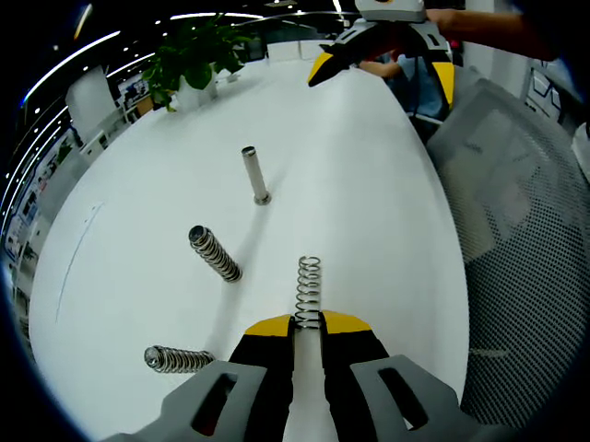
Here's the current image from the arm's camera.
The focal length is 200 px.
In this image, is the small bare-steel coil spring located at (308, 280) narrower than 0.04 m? yes
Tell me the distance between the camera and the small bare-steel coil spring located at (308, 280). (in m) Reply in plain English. Roughly 0.140 m from the viewpoint.
